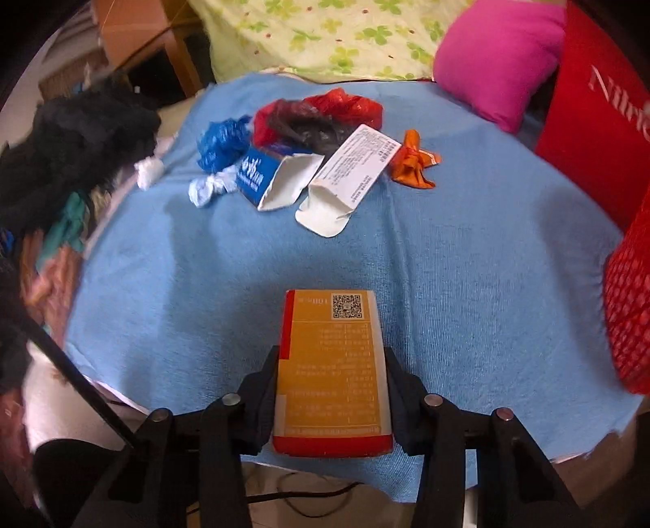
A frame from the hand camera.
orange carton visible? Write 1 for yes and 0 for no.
1
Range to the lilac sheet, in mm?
Lilac sheet not found.
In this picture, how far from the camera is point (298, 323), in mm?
113 millimetres.
